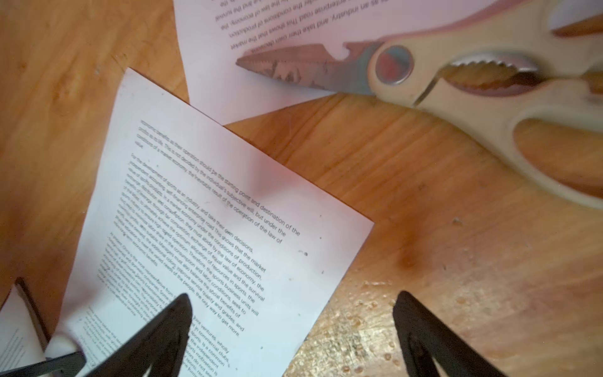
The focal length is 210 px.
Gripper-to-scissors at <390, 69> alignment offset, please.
You point straight at the scissors at <390, 69> after moving 1.7 inches to the right and 3.4 inches up.
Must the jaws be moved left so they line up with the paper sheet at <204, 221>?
Yes.
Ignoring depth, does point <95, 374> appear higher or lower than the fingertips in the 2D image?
Point <95, 374> is lower in the 2D image.
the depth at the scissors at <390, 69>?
In camera coordinates, the scissors at <390, 69> have a depth of 3.7 inches.
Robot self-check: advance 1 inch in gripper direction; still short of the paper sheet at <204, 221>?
Yes.
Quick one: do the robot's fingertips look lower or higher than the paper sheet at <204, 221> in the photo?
The robot's fingertips are lower in the photo.
